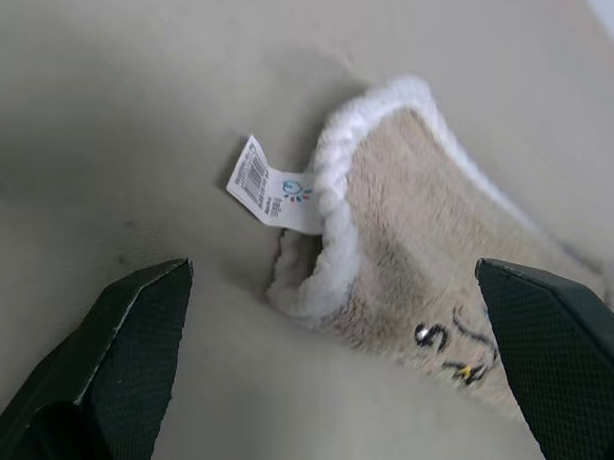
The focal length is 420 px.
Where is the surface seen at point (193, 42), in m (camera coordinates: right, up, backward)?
(-0.033, 0.055, -0.121)

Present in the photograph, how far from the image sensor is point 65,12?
3.91 inches

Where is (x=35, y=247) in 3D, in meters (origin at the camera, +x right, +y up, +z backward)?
(-0.054, -0.004, -0.081)

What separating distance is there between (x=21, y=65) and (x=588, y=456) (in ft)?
0.428

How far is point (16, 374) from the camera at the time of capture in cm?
7.2

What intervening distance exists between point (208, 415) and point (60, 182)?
0.060 meters

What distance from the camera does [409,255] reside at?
132 mm

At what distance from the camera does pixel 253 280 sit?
0.110 meters

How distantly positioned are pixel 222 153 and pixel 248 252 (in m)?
0.029

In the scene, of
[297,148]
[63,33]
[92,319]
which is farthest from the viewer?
[297,148]

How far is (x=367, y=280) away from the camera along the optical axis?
123 millimetres

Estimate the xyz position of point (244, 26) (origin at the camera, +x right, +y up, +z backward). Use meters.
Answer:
(-0.020, 0.067, -0.136)

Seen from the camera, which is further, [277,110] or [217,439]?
[277,110]

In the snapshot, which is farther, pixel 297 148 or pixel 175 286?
pixel 297 148

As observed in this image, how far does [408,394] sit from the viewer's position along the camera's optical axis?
12.8cm

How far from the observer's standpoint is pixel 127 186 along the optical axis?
9.7 centimetres

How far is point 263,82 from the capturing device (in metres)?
0.133

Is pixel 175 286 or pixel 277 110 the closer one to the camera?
pixel 175 286

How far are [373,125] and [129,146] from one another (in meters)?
0.081

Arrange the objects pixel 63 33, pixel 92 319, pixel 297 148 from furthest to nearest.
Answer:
pixel 297 148 → pixel 63 33 → pixel 92 319

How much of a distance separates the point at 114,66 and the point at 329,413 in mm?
106

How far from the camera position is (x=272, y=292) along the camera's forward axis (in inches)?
4.39
